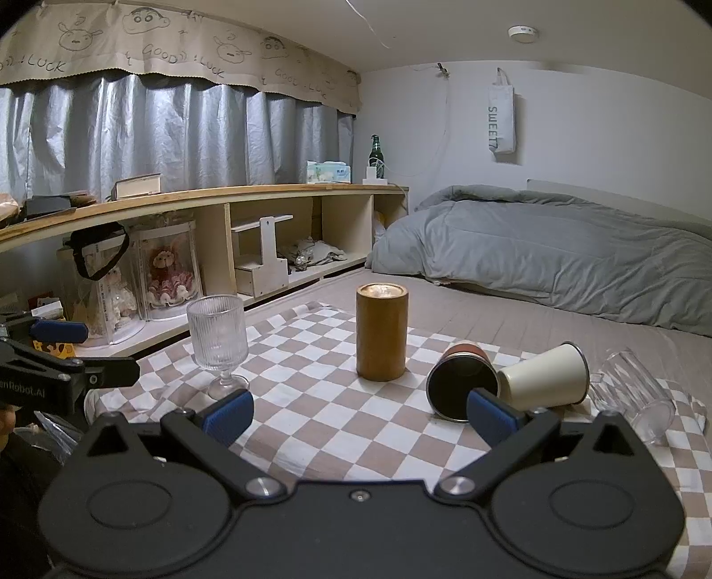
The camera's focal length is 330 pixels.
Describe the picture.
A robot gripper faces a checkered cloth holding several cups and glasses, with a low wooden shelf, silvery curtains and grey bedding in the room behind.
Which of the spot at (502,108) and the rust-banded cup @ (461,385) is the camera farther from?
The spot at (502,108).
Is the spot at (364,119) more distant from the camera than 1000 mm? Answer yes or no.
Yes.
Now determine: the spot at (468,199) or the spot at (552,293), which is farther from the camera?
The spot at (468,199).
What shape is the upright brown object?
It is a tall cylinder.
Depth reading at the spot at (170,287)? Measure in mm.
About 696 mm.
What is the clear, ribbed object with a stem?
It is a clear ribbed glass goblet.
